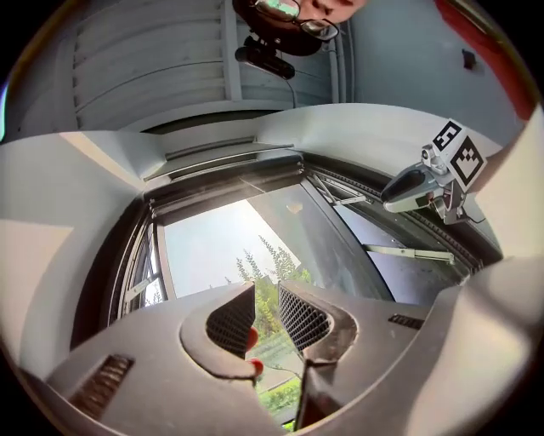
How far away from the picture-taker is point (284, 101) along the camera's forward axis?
3.496 ft

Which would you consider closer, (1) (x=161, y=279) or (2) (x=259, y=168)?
(1) (x=161, y=279)

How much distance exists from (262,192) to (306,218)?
22.1 cm

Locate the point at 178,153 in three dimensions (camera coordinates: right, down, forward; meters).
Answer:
(-0.693, -0.487, 0.782)

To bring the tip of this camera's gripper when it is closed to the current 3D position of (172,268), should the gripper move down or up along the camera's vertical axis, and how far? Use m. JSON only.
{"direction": "down", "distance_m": 0.105}

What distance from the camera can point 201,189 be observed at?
0.42 metres

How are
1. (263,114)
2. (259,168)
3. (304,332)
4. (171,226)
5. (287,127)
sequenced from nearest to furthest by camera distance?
1. (304,332)
2. (171,226)
3. (259,168)
4. (287,127)
5. (263,114)

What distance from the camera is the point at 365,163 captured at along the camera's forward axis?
377mm

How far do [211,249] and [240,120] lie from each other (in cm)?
105.4

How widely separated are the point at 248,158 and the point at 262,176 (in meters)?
0.71

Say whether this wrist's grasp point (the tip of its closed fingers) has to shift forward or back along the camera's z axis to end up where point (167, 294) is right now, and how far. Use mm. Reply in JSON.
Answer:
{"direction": "forward", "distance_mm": 159}

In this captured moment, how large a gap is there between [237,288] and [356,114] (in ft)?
1.86

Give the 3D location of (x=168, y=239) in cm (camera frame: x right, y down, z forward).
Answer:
(-35.5, 7.4, 37.7)

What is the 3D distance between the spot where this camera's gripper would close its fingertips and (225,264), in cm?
32.3

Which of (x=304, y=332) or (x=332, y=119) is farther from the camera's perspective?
(x=332, y=119)

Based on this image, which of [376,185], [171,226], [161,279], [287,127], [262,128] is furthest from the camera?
[262,128]

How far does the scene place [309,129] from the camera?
20.79 inches

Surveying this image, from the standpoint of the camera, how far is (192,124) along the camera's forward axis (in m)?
0.87

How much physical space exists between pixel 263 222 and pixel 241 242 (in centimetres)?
11.3

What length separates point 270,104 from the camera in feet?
3.36

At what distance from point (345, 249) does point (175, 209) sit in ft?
2.23

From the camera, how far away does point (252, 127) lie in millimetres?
974

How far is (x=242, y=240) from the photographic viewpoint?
43.3cm

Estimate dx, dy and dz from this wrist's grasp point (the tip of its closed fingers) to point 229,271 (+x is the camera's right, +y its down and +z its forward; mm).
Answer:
(-136, 111, 262)

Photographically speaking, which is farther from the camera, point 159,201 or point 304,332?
point 159,201

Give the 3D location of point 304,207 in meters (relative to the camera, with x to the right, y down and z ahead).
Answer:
(0.154, -0.050, 0.565)

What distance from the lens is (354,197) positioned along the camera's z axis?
42.0 cm
